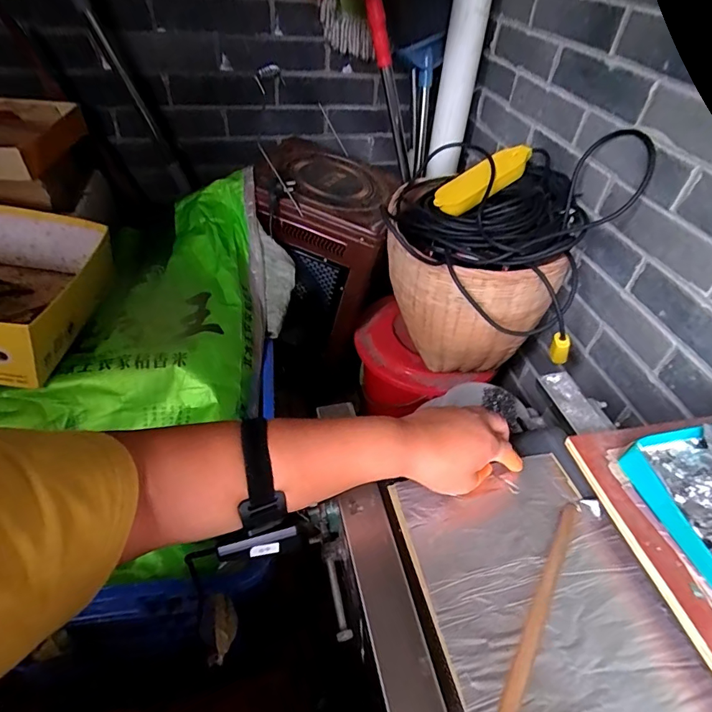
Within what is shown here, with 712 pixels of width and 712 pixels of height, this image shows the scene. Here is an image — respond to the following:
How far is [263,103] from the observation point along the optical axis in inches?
36.03

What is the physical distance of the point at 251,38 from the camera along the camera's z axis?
796 mm

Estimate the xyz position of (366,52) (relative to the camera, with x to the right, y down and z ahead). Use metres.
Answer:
(0.022, -0.616, 0.915)

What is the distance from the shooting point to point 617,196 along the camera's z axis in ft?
2.255

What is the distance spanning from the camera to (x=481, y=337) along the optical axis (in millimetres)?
767

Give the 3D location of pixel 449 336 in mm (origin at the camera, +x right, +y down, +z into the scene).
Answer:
(163, -34, 787)

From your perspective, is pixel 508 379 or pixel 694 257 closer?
pixel 694 257

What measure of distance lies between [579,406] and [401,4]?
30.38 inches

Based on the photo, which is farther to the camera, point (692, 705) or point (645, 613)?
point (645, 613)

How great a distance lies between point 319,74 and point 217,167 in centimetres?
29.7

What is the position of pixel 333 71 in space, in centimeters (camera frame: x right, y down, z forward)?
(-4.6, -58.7, 92.9)

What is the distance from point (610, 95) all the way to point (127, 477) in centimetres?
79.2

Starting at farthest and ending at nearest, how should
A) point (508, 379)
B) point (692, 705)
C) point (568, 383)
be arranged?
point (508, 379) > point (568, 383) > point (692, 705)

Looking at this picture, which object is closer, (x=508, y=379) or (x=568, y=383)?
(x=568, y=383)

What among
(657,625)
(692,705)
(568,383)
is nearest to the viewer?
(692,705)

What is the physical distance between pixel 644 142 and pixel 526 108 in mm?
275

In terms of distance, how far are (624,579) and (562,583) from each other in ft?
0.192

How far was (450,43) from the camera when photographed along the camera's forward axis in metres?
0.872

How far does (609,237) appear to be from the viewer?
703 mm

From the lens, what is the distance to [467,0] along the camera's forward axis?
32.40 inches

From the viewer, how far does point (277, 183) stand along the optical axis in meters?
0.785

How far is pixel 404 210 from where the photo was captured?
0.810 meters

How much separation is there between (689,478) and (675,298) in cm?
30.1
